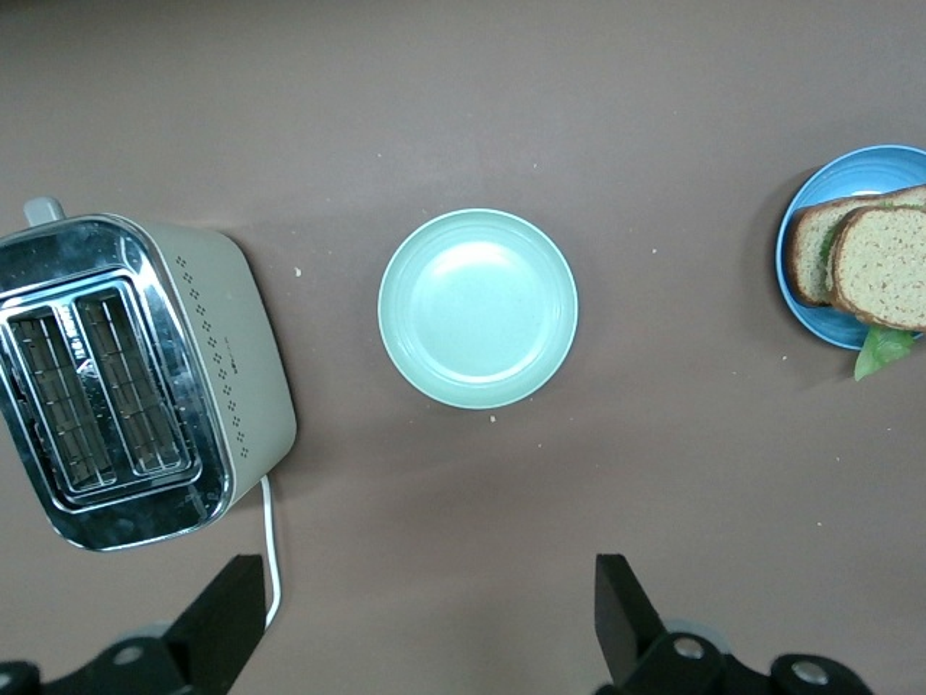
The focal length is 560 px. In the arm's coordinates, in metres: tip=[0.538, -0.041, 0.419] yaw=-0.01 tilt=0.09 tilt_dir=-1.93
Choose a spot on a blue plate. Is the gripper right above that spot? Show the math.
Blue plate: pixel (478, 293)
Going straight down, the gripper lands at: (470, 344)
Gap right in the image ≈ 0.009 m
Gap up in the image ≈ 0.053 m
Image right, in the arm's axes = (cos(yaw), sin(yaw)) = (cos(-0.01), sin(-0.01)) = (1.000, -0.010)
Image up, in the arm's axes = (-sin(yaw), cos(yaw)) = (0.010, 1.000)
Move = gap right × image right + gap up × image up = 0.009 × (1.000, -0.010) + 0.053 × (0.010, 1.000) = (0.010, 0.053) m
Goal = tip + move = (0.538, -0.041) + (0.010, 0.053) = (0.548, 0.012) m
Length of the move = √(0.010² + 0.053²) = 0.054 m
Lined up (within 0.02 m)? 0.054 ≥ 0.02, so no
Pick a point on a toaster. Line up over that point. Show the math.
Toaster: pixel (146, 401)
Going straight down, the gripper lands at: (470, 344)
Gap right in the image ≈ -0.244 m
Gap up in the image ≈ -0.013 m
Image right, in the arm's axes = (cos(yaw), sin(yaw)) = (cos(-0.01), sin(-0.01)) = (1.000, -0.010)
Image up, in the arm's axes = (-sin(yaw), cos(yaw)) = (0.010, 1.000)
Move = gap right × image right + gap up × image up = -0.244 × (1.000, -0.010) + (-0.013) × (0.010, 1.000) = (-0.244, -0.011) m
Goal = tip + move = (0.538, -0.041) + (-0.244, -0.011) = (0.294, -0.052) m
Length of the move = √((-0.244)² + (-0.011)²) = 0.244 m
Lined up before moving (within 0.02 m)? 0.244 ≥ 0.02, so no
